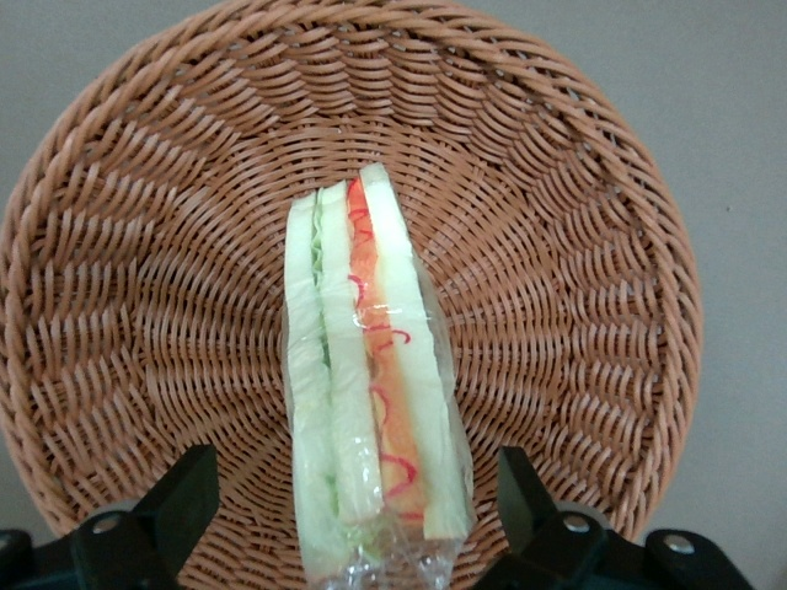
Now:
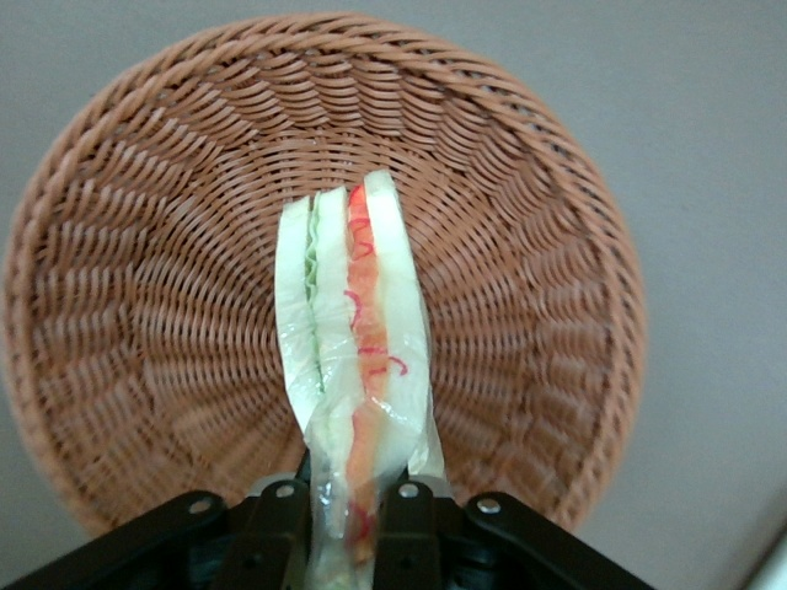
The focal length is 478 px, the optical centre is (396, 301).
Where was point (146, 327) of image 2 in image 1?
[150, 329]
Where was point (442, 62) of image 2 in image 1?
[486, 40]
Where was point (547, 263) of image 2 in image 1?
[589, 263]
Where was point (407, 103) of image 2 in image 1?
[445, 88]
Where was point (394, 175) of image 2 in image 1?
[424, 167]
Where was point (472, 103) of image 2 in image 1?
[519, 87]
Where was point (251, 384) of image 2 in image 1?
[264, 392]
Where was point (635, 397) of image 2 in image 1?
[689, 409]
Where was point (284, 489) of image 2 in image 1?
on the gripper
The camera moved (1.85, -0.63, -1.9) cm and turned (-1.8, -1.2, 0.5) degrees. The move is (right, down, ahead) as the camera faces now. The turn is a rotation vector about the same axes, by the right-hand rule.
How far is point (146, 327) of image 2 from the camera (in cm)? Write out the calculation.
Same point in image 1: (150, 329)
Lens distortion: small
Corrected for the turn = (150, 329) rotated by (1.8, 1.2, -0.5) degrees = (163, 316)
Parallax in x = 163 − 146 = 17 px
Pixels from centre = 163 − 396 = -233 px
Depth = (focal length × move right − pixels from centre × move ahead) / parallax = (478 × 1.85 − (-233) × (-1.9)) / 17 = (884.3 − 442.7) / 17 = 441.6 / 17 = 26.0 cm
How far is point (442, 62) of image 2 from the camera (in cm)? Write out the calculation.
Same point in image 1: (486, 40)
Lens distortion: small
Corrected for the turn = (486, 40) rotated by (1.8, 1.2, -0.5) degrees = (496, 18)
Parallax in x = 496 − 442 = 54 px
Pixels from centre = 496 − 396 = 100 px
Depth = (focal length × move right − pixels from centre × move ahead) / parallax = (478 × 1.85 − 100 × (-1.9)) / 54 = (884.3 − (-190)) / 54 = 1074.3 / 54 = 19.9 cm
